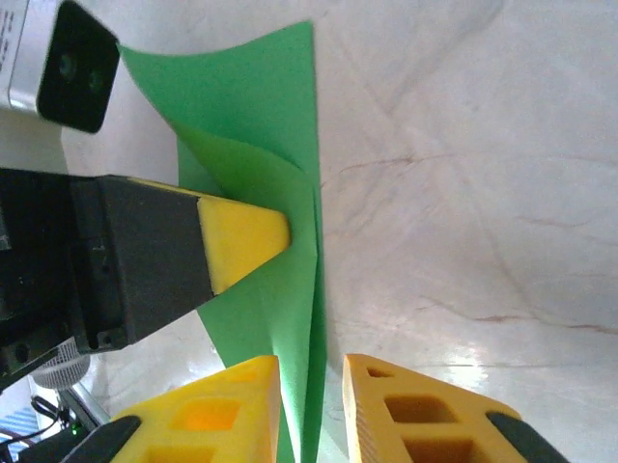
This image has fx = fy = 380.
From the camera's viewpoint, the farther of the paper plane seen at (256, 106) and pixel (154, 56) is pixel (154, 56).
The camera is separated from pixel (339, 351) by 0.154 m.
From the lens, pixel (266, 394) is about 0.071 m away.
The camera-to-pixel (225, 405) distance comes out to 0.071 m.
